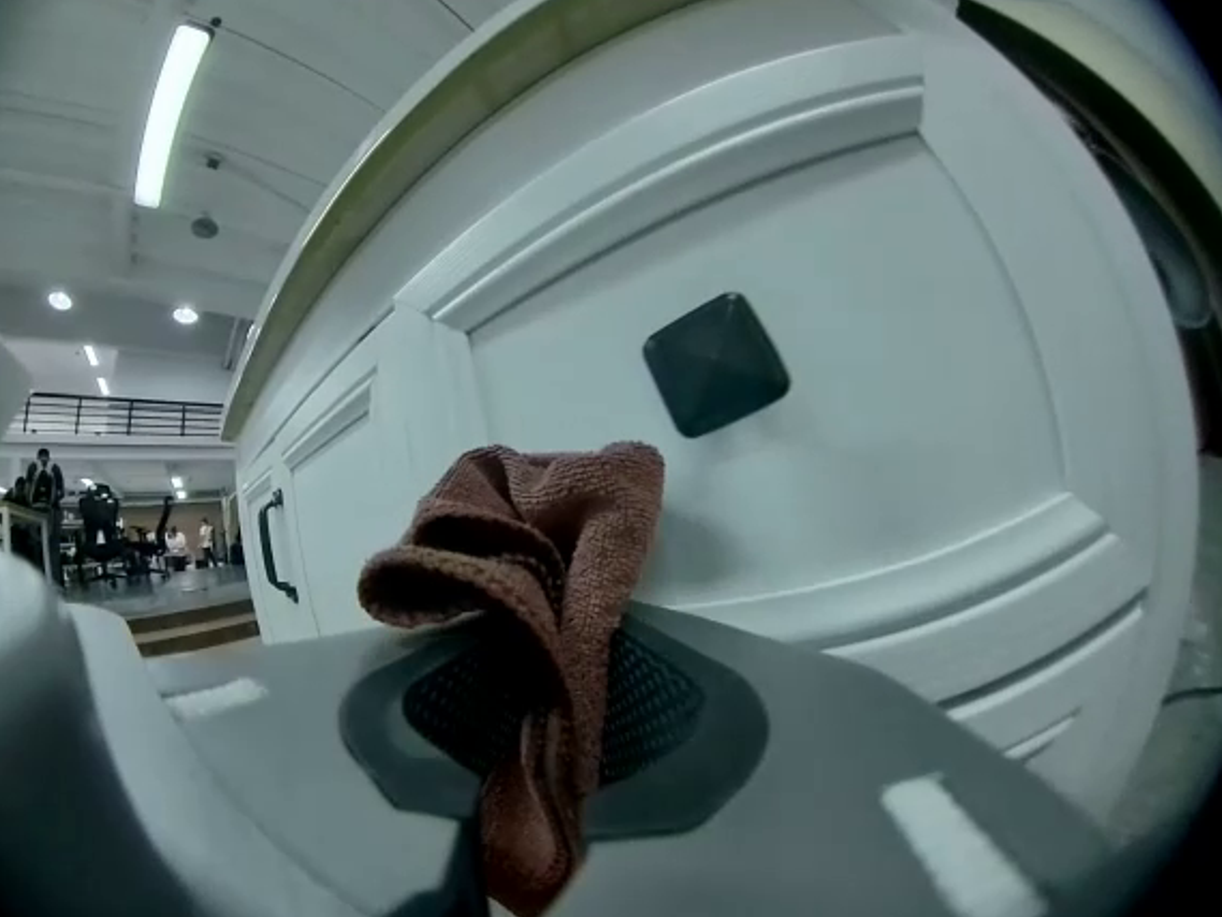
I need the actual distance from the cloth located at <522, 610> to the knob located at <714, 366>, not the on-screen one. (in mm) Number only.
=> 77
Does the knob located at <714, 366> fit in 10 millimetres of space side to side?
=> no
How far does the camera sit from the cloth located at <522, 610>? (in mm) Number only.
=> 73
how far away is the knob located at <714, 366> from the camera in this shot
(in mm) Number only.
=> 77
